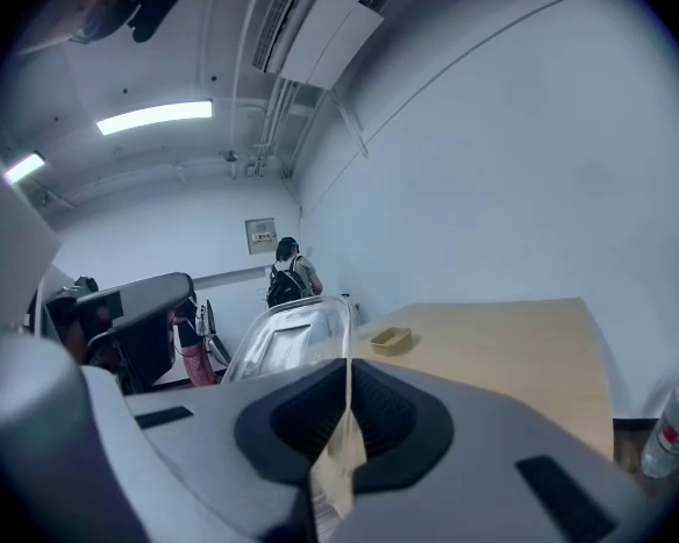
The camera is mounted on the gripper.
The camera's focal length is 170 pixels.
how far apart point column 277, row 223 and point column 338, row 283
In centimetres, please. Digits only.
153
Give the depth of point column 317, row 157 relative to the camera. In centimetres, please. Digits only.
212
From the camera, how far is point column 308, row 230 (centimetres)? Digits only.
279
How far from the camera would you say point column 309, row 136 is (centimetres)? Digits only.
216
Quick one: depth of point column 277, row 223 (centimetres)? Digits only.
283
